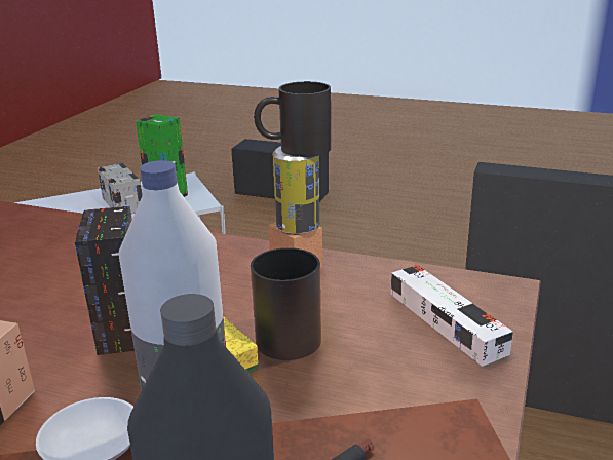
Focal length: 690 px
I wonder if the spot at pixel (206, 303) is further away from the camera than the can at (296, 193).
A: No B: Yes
A
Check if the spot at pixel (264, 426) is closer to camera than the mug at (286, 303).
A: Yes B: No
A
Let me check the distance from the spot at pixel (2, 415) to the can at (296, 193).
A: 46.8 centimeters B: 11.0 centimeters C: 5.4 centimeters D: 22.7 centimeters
A
